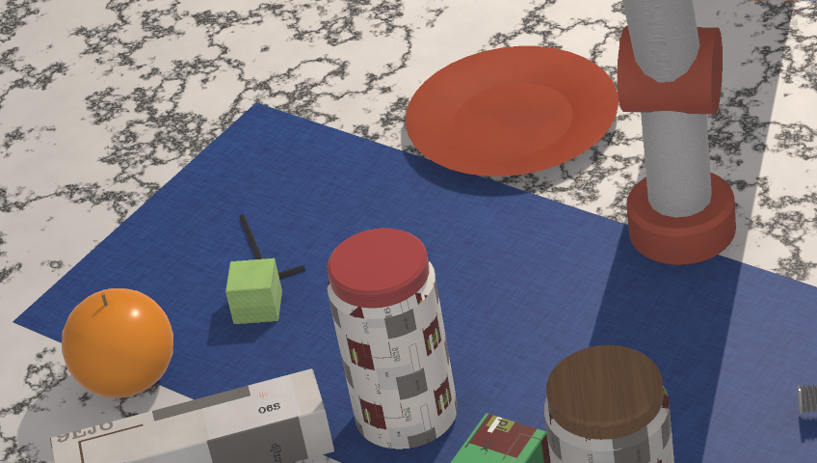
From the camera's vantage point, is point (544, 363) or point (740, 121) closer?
point (544, 363)

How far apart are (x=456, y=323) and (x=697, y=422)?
202 mm

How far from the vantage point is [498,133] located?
1.731 metres

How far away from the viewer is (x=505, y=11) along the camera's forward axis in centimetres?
186.7

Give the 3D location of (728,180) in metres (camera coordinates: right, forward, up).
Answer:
(0.243, 1.654, 0.038)

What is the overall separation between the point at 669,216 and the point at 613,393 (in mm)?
277

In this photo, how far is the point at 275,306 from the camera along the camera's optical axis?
62.67 inches

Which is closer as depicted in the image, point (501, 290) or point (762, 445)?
point (762, 445)

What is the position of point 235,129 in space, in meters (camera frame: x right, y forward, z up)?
(-0.142, 1.790, 0.083)

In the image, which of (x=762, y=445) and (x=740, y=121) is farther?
(x=740, y=121)

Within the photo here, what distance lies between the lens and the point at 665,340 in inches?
60.21

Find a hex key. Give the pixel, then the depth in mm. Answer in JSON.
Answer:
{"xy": [258, 253], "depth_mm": 1658}

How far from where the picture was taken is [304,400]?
147.3 centimetres

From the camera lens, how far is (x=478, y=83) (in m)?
1.780

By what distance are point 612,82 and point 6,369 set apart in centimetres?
52.8

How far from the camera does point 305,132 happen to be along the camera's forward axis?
177.3 cm

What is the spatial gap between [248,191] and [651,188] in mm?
338

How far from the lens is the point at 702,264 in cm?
158.5
